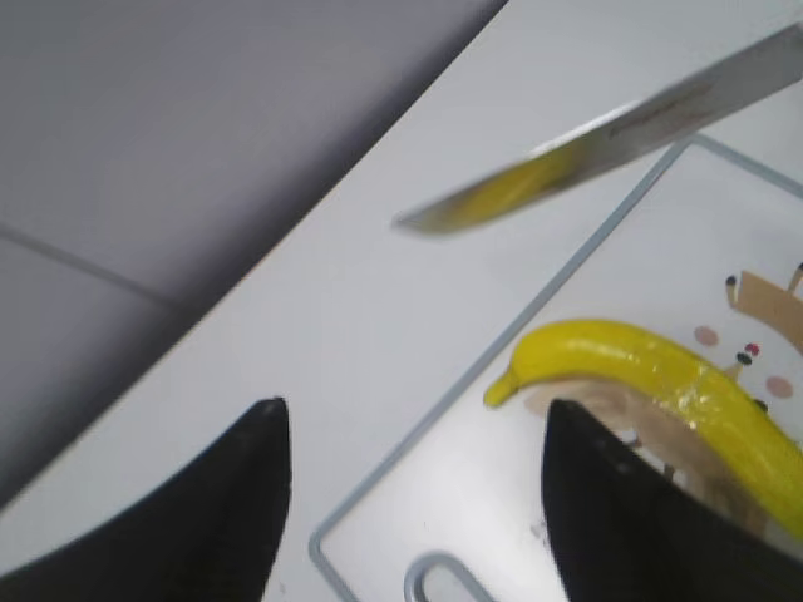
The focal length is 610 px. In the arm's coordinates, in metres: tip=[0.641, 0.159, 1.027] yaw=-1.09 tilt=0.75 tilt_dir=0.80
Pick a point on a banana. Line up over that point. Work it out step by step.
Banana: at (620, 351)
Spot straight below the gripper: (537, 489)
Gap right in the picture: about 0.051 m
Gap up in the picture: about 0.069 m
Picture right, in the arm's axes = (cos(yaw), sin(yaw)) = (cos(-1.09), sin(-1.09)) = (0.462, -0.887)
Picture up, in the arm's axes = (-sin(yaw), cos(yaw)) = (0.887, 0.462)
Move = gap right * picture right + gap up * picture up = 0.051 * (0.462, -0.887) + 0.069 * (0.887, 0.462) = (0.085, -0.013) m
Goal = tip + move = (0.641, 0.159) + (0.085, -0.013) = (0.726, 0.146) m
Length of the move = sqrt(0.085^2 + (-0.013)^2) = 0.086 m
Lined up before the move (within 0.02 m)? 0.086 >= 0.02, so no
